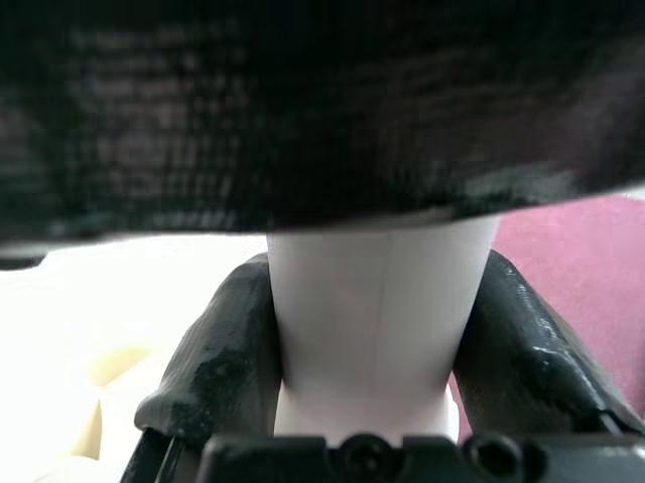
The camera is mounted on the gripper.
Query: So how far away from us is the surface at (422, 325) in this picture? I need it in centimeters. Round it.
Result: 6
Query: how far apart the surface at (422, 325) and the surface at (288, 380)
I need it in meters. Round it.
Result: 0.03
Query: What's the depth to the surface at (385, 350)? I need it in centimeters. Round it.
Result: 6
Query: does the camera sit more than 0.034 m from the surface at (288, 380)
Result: Yes.
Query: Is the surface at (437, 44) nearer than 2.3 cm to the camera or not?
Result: No.
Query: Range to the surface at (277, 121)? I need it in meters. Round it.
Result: 0.05
